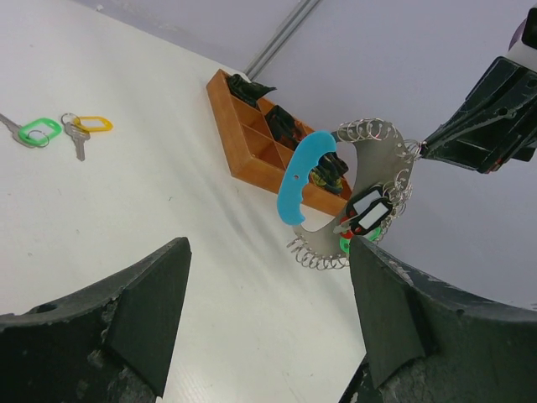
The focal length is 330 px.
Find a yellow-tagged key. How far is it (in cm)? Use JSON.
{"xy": [90, 123], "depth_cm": 37.9}
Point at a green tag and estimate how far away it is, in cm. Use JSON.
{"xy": [44, 129], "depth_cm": 32.8}
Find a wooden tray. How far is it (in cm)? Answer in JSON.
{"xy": [236, 121], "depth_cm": 56.4}
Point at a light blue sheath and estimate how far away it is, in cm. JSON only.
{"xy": [320, 143], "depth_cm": 34.1}
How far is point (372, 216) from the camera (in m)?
0.334
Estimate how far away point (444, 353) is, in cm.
6.7
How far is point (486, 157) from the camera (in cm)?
33.7
